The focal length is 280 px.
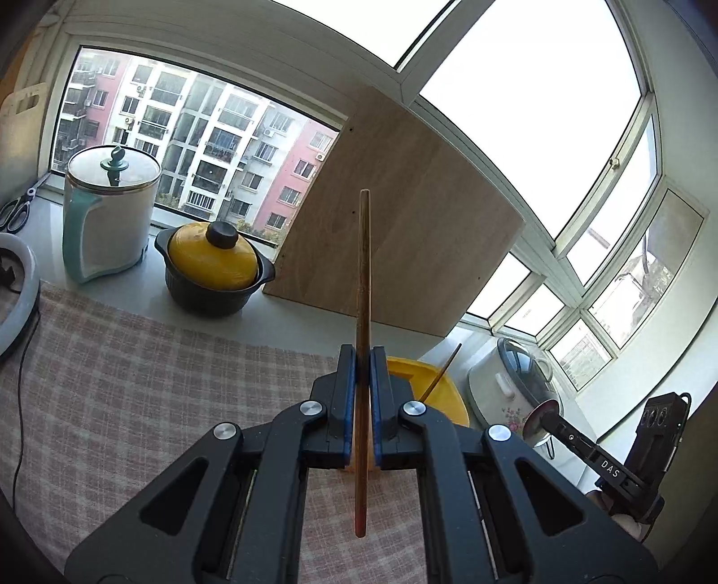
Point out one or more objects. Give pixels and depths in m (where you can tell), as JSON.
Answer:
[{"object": "chopstick", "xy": [362, 315]}, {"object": "white kettle", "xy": [108, 216]}, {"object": "yellow-lidded pot", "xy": [211, 270], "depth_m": 0.336}]

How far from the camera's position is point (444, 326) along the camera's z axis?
762mm

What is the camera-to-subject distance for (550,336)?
4.679ft

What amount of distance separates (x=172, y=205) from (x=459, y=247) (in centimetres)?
64.5

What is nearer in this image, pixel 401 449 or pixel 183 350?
pixel 401 449

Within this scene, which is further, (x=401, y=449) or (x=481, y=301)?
(x=481, y=301)

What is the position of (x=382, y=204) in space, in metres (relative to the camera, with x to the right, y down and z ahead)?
(0.040, -0.143, 0.484)

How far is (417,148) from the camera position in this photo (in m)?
0.442

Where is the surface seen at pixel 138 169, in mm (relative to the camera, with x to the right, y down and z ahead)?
(-326, -168, 283)

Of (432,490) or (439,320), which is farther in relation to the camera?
(439,320)

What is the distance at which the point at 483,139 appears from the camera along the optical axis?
0.573 meters

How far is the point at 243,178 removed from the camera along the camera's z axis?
49.5 cm

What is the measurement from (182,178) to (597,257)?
1848mm

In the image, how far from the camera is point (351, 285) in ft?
1.843

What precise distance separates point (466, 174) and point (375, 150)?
0.210 metres

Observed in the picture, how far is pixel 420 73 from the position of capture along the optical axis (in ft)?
1.242

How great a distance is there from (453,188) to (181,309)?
54.0cm

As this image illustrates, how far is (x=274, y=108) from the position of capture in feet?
1.379
